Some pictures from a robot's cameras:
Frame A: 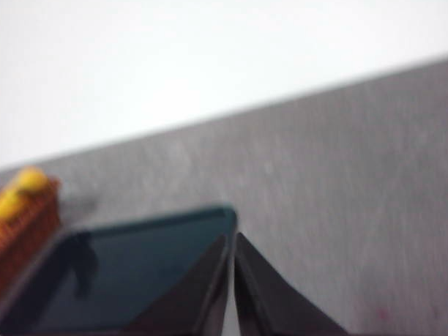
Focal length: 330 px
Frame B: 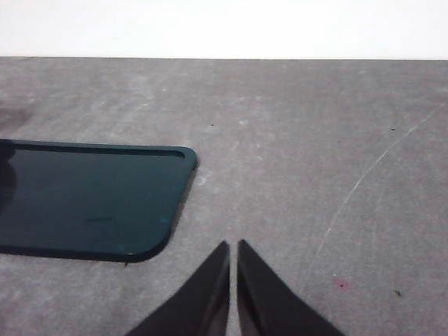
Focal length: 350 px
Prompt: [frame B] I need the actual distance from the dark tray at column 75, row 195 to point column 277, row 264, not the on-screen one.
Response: The direct distance between the dark tray at column 75, row 195 and point column 277, row 264 works out to 20.0cm.

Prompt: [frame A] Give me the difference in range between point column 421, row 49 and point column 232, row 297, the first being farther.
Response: The range offset of point column 421, row 49 beyond point column 232, row 297 is 31.9cm.

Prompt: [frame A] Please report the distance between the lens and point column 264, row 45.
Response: Relative to the camera, point column 264, row 45 sits at a depth of 65.7cm.

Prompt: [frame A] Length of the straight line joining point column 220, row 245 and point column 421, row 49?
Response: The distance separating point column 220, row 245 and point column 421, row 49 is roughly 69.2cm.

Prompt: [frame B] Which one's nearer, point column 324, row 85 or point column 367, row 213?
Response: Between point column 324, row 85 and point column 367, row 213, the one more in the foreground is point column 367, row 213.

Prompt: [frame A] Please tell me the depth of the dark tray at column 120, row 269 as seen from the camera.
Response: Relative to the camera, the dark tray at column 120, row 269 sits at a depth of 38.8cm.

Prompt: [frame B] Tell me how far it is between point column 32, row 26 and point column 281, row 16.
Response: In the real scene, point column 32, row 26 and point column 281, row 16 are separated by 48.5cm, point to point.

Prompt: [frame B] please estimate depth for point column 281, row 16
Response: The range from the camera to point column 281, row 16 is 63.6cm.

